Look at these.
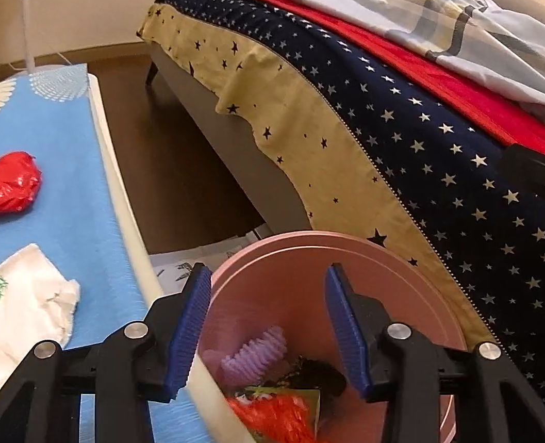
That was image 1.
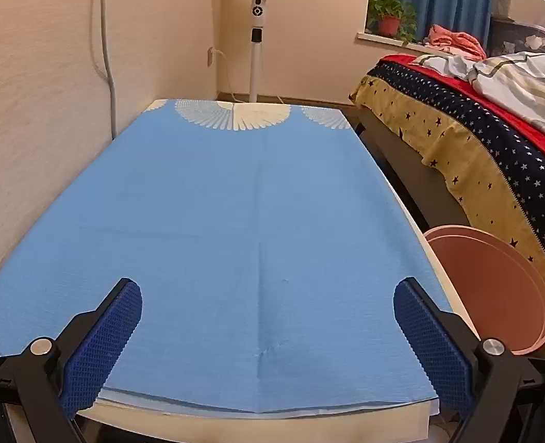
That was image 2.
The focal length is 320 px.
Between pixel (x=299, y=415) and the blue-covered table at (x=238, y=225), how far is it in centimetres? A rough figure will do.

22 cm or so.

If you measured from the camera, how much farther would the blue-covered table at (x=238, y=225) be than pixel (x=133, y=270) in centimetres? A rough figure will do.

About 7 cm.

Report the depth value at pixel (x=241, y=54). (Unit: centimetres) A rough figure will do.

It's 153 cm away.

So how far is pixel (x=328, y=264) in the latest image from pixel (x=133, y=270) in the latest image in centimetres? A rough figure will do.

It's about 20 cm.

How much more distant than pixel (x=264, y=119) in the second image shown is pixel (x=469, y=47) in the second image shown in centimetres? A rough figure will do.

The gap is 82 cm.

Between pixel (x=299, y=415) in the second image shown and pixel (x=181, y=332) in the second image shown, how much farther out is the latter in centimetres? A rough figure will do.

I'd say 4 cm.

